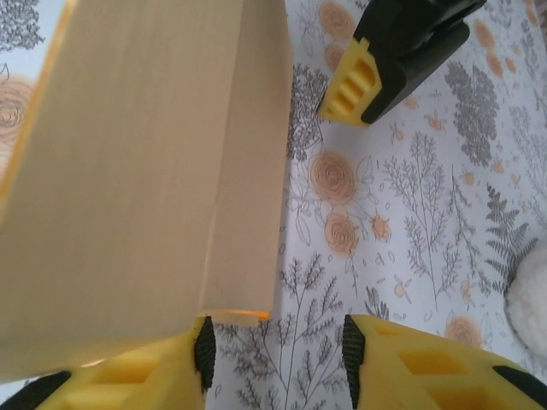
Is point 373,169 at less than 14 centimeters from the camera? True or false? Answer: false
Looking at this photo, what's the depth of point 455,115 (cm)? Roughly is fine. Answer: 34 centimeters
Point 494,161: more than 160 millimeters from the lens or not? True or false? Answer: true
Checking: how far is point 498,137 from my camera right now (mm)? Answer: 365 millimeters
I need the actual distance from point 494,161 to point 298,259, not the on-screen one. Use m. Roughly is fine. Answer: 0.27 meters
